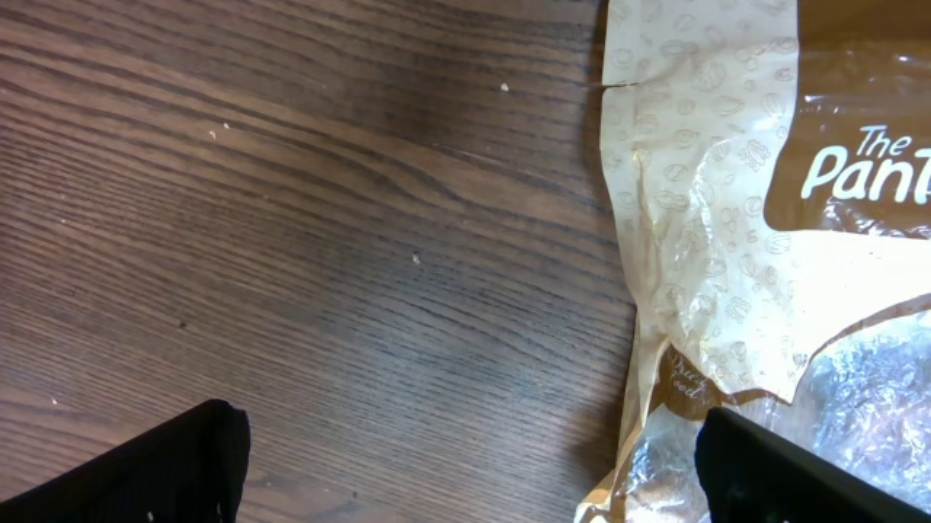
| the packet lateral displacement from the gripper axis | right by 0.073 m |
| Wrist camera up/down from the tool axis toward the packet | up |
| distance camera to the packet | 0.113 m |
